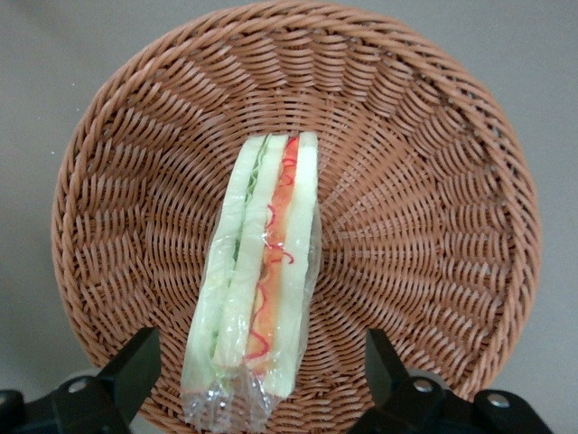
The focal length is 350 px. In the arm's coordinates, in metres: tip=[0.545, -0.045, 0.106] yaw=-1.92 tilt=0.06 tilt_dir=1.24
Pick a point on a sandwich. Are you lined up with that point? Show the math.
Sandwich: pixel (261, 271)
Going straight down, the gripper lands at: (265, 334)
Offset right in the image ~ -0.002 m
Offset up in the image ~ 0.027 m
Image right, in the arm's axes = (cos(yaw), sin(yaw)) = (cos(-1.92), sin(-1.92)) = (-0.342, -0.940)
Image up, in the arm's axes = (-sin(yaw), cos(yaw)) = (0.940, -0.342)
Move = offset right * image right + offset up * image up = -0.002 * (-0.342, -0.940) + 0.027 * (0.940, -0.342) = (0.026, -0.007) m
Target = tip + move = (0.545, -0.045) + (0.026, -0.007) = (0.571, -0.052) m
Length of the move = sqrt(0.026**2 + (-0.007)**2) = 0.027 m
Lined up (within 0.02 m)? 0.027 >= 0.02, so no
